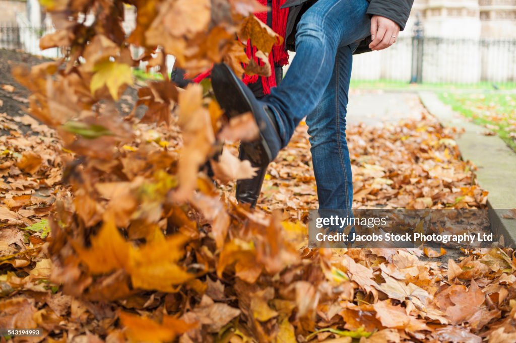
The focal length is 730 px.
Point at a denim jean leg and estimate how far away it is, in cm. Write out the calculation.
Location: (332, 136)
Edge pixels: (329, 208), (340, 47)
Size in pixels = √((340 - 329)² + (208 - 47)²) = 161 px
Real size ≈ 48.3 cm
Depth = focal length · real size / size in pixels = 730 · 48.3 / 161 = 219.0 cm
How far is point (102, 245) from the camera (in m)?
1.421
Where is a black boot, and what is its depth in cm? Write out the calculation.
Location: (245, 104)
Edge pixels: (216, 64), (274, 157)
Size in pixels = √((274 - 216)² + (157 - 64)²) = 110 px
Real size ≈ 23.8 cm
Depth = focal length · real size / size in pixels = 730 · 23.8 / 110 = 157.9 cm
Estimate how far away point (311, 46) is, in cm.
178.4
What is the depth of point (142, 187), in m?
1.442
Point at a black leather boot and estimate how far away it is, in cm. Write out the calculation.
Location: (250, 184)
Edge pixels: (241, 145), (251, 207)
Size in pixels = √((251 - 241)² + (207 - 145)²) = 63 px
Real size ≈ 18.3 cm
Depth = focal length · real size / size in pixels = 730 · 18.3 / 63 = 212.0 cm
